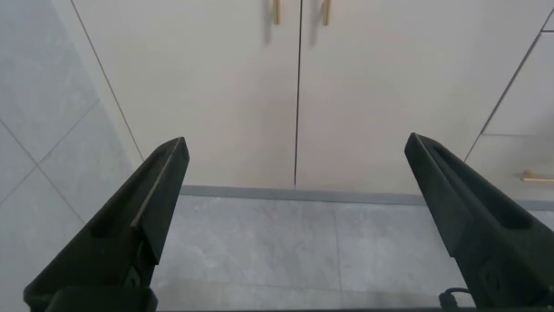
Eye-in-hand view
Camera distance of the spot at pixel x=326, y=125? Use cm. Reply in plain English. Measured from the camera, the spot at pixel x=326, y=125 is 64.6 centimeters away.
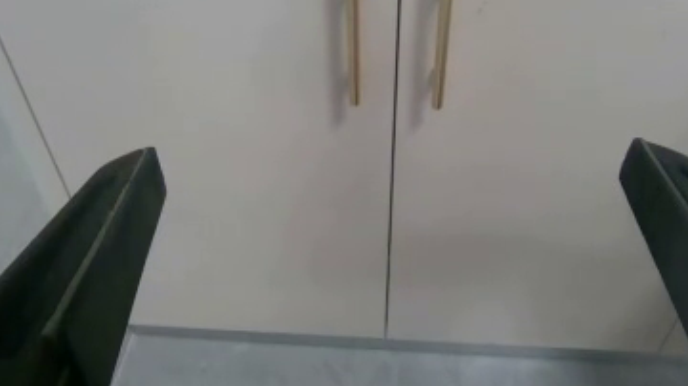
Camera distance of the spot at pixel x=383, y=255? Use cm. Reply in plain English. Measured from the camera, the spot at pixel x=383, y=255 is 79.5 centimeters away.
